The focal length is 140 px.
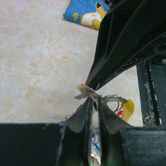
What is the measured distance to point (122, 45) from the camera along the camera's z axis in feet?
0.36

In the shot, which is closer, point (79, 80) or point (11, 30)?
point (79, 80)

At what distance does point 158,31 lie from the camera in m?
0.10

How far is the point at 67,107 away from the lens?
291mm

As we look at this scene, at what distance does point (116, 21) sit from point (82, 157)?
12.1 centimetres

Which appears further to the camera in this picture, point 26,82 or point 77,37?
point 77,37

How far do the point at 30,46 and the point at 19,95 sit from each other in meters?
0.16

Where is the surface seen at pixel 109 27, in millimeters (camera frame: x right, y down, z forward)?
(30, -63, 150)

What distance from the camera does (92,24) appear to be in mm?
467

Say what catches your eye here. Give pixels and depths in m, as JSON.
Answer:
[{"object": "yellow-tagged key", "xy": [82, 92], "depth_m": 0.159}]

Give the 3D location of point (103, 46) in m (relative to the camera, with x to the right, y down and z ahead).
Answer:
(0.023, -0.041, 0.151)

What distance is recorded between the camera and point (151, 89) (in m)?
0.35

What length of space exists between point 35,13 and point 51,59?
0.23 meters

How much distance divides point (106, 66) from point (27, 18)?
0.44 meters

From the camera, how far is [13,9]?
48.4 centimetres

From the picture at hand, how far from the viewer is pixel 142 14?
8.8 cm

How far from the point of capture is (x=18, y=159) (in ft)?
0.10
